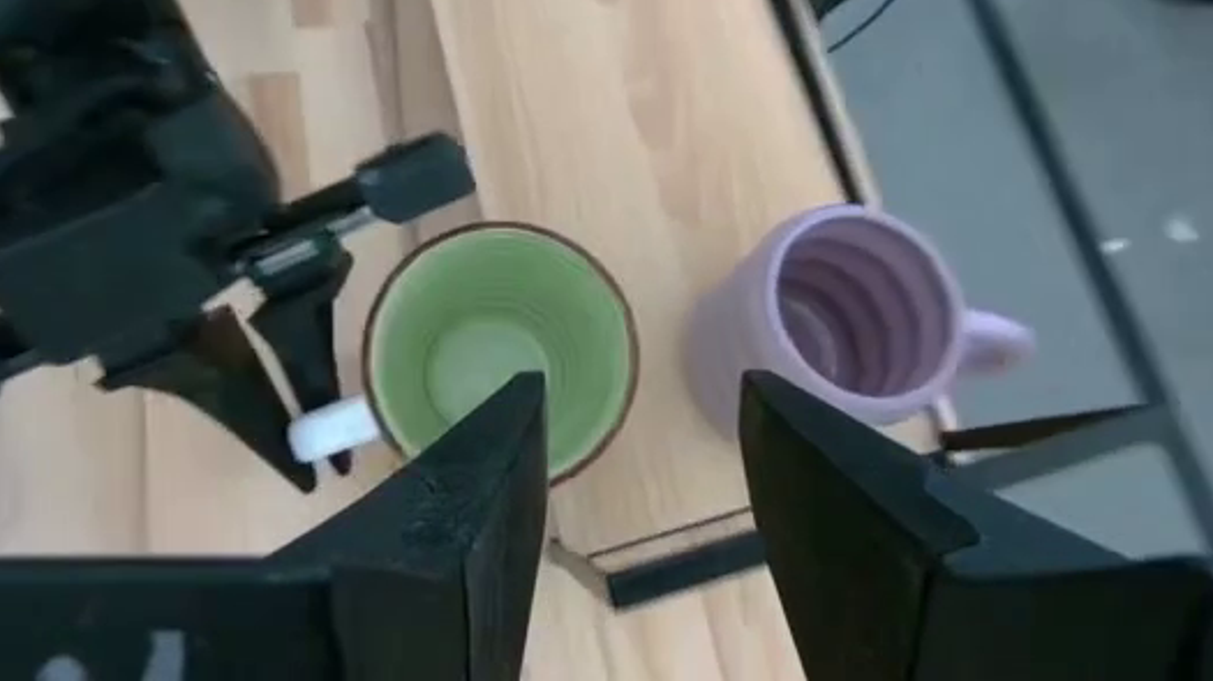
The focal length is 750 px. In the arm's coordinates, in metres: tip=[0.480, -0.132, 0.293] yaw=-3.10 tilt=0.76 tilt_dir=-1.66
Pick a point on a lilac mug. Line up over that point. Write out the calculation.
Lilac mug: pixel (860, 322)
Going straight down, the gripper lands at: (538, 516)
Offset right in the image ≈ 0.131 m
Offset up in the image ≈ 0.078 m
Image right, in the arm's axes = (cos(yaw), sin(yaw)) = (cos(-3.10), sin(-3.10)) = (-0.999, -0.042)
Image up, in the arm's axes = (-sin(yaw), cos(yaw)) = (0.042, -0.999)
Move = offset right · image right + offset up · image up = 0.131 · (-0.999, -0.042) + 0.078 · (0.042, -0.999) = (-0.128, -0.083) m
New position = tip + move = (0.480, -0.132) + (-0.128, -0.083) = (0.352, -0.215) m
Length of the move = √((-0.128)² + (-0.083)²) = 0.153 m
Lined up before moving (within 0.02 m)? 0.153 ≥ 0.02, so no
